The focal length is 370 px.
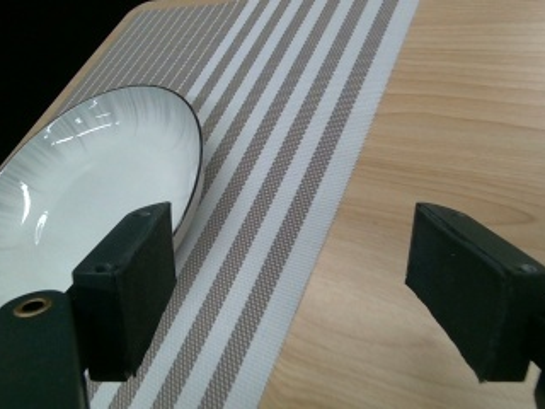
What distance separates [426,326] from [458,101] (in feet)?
0.41

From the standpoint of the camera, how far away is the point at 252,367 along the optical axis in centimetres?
16.6

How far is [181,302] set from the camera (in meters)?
0.20

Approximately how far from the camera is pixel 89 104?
0.27 m

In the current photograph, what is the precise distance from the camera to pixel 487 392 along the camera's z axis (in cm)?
13.5

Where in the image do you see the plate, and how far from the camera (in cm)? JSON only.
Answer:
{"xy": [80, 196], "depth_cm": 26.4}

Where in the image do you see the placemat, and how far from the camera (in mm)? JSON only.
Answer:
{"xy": [285, 154], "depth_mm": 225}

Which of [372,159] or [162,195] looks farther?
[162,195]

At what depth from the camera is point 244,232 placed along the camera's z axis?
20.6 centimetres

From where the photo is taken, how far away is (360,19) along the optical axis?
26.7cm

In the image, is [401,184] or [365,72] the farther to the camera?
[365,72]

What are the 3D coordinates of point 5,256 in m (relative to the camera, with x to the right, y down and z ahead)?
(-0.179, 0.035, 0.241)

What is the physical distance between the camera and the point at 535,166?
0.563ft

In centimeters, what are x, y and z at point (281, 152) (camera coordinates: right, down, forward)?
(0.6, -3.2, 22.6)

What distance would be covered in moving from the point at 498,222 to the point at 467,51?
0.370ft

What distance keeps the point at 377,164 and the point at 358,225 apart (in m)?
0.04

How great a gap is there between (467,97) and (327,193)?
0.302ft

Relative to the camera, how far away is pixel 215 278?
19.6cm

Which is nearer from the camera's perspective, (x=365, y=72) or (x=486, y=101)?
(x=486, y=101)
